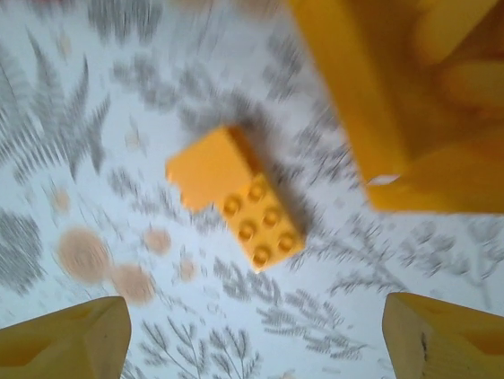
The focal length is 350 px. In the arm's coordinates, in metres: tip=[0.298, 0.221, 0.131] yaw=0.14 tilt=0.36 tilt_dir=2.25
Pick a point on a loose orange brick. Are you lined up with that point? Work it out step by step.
Loose orange brick: pixel (236, 194)
Spot straight below the gripper: (288, 220)
Gap right in the image: about -0.026 m
Gap up in the image: about 0.016 m
Image right, in the arm's axes = (cos(yaw), sin(yaw)) = (cos(0.14), sin(0.14)) = (0.990, 0.140)
Image up, in the arm's axes = (-sin(yaw), cos(yaw)) = (-0.140, 0.990)
Move = gap right * image right + gap up * image up = -0.026 * (0.990, 0.140) + 0.016 * (-0.140, 0.990) = (-0.028, 0.012) m
Target = tip + move = (0.298, 0.221) + (-0.028, 0.012) = (0.270, 0.233) m
Length of the move = sqrt((-0.028)^2 + 0.012^2) = 0.030 m
Lined up (within 0.02 m)? 0.030 >= 0.02, so no
